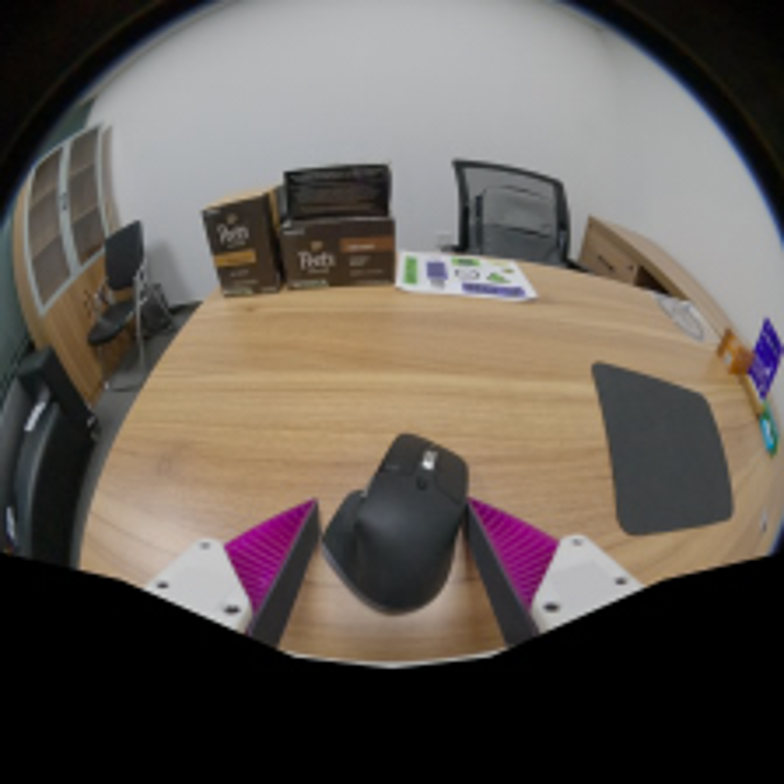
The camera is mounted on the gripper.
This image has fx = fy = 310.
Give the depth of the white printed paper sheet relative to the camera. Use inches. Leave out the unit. 17.1
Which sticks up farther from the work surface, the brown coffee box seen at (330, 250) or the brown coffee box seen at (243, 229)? brown coffee box seen at (243, 229)
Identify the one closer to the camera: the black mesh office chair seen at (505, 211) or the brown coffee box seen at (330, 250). brown coffee box
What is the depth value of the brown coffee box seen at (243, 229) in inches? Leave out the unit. 12.5
